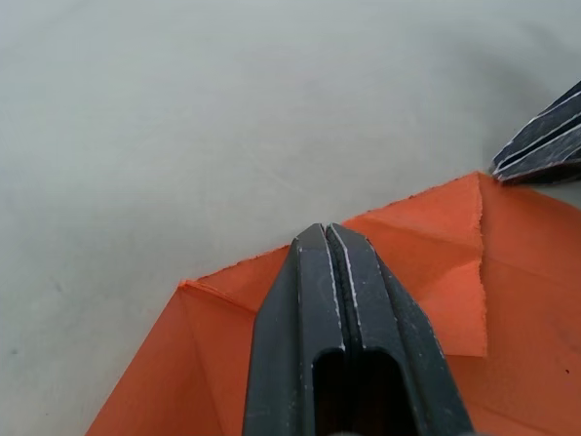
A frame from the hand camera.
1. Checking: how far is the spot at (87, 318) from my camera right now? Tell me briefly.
9.2 cm from the camera.
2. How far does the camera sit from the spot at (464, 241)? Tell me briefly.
It's 10.6 cm away.
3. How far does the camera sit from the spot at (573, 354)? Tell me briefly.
Close to 9.2 cm.
